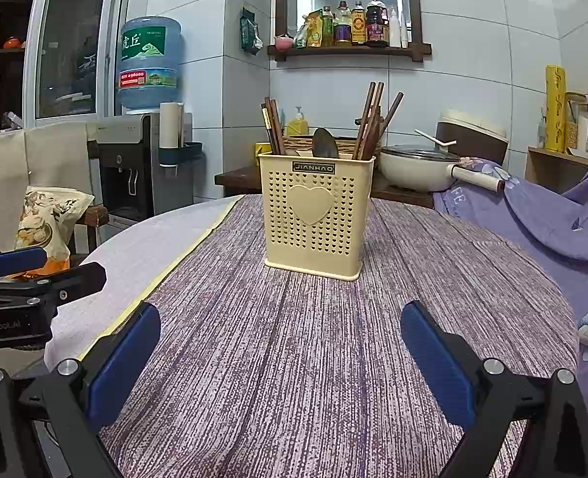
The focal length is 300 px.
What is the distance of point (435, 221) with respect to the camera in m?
0.620

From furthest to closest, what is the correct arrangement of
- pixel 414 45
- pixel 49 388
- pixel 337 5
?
pixel 337 5 > pixel 414 45 > pixel 49 388

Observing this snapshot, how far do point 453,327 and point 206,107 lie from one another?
1.159 meters

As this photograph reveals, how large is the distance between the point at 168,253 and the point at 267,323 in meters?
0.234

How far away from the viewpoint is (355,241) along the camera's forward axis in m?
0.368

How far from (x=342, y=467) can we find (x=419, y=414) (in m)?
0.074

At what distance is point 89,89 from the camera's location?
0.981 metres

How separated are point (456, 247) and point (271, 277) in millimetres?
337

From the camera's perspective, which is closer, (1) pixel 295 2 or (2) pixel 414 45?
(2) pixel 414 45

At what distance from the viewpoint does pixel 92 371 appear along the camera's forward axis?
62mm

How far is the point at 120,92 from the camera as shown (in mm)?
951

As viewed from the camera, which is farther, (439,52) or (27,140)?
(439,52)

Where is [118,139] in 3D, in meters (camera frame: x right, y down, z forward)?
(-0.672, -0.373, 0.959)

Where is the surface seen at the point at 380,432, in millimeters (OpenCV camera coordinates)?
(63, 138, 175)

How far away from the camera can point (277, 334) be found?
28.5cm

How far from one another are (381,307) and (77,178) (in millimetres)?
1238

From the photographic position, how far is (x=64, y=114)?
35.44 inches

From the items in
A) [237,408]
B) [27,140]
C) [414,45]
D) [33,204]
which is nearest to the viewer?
[237,408]

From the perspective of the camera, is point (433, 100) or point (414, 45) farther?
point (433, 100)

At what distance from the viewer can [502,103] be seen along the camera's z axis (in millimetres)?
998

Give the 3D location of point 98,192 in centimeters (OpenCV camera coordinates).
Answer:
(-85.5, -18.8, 110.0)

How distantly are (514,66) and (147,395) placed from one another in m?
1.588

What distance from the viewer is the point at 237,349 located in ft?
0.856
